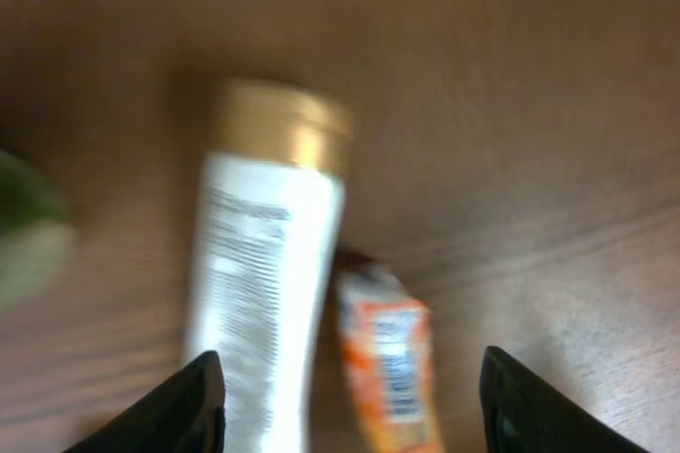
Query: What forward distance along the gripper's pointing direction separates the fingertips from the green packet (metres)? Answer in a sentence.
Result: Moving straight along its axis, the tool tip reaches the level of the green packet after 0.06 meters.
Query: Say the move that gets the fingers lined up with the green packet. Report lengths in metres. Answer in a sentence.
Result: Before approaching the green packet, the arm must first move 0.12 meters left and 0.01 meters up.
